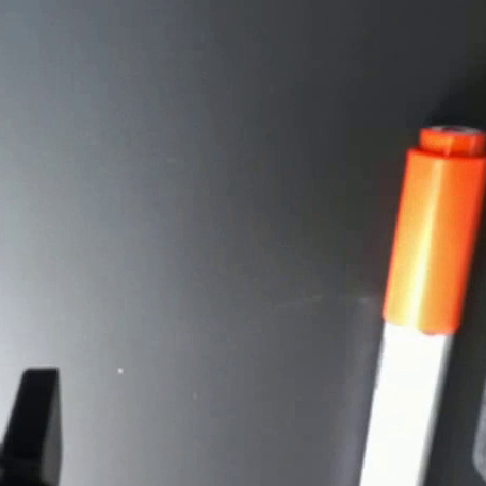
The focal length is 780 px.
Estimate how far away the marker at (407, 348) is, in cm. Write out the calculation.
True size: about 1.7 cm
Opposite edges: (380, 343), (449, 356)
Apparent size = sqrt((449 - 380)^2 + (356 - 343)^2) = 70 px
Depth = focal length * true size / apparent size = 780 * 1.7 / 70 = 18.9 cm
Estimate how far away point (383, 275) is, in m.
0.211
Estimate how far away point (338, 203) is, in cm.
20.3
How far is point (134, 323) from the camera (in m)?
0.218
